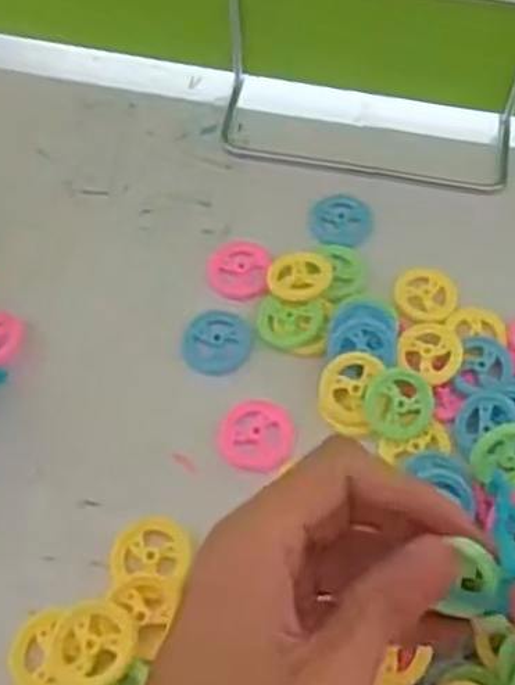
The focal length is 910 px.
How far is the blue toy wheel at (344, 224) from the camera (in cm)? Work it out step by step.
Opposite edges: (307, 221), (373, 221)
Physical size ≈ 3.2 cm
Apparent size = 373 - 307 = 66 px
Distance = focal length * physical size / apparent size = 910 * 3.2 / 66 = 44.1 cm
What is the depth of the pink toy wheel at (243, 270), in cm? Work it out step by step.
Opposite edges: (206, 263), (271, 263)
Physical size ≈ 3.0 cm
Apparent size = 271 - 206 = 65 px
Distance = focal length * physical size / apparent size = 910 * 3.0 / 65 = 42.0 cm
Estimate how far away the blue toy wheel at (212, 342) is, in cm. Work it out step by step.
Opposite edges: (181, 341), (253, 341)
Physical size ≈ 3.2 cm
Apparent size = 253 - 181 = 72 px
Distance = focal length * physical size / apparent size = 910 * 3.2 / 72 = 40.4 cm
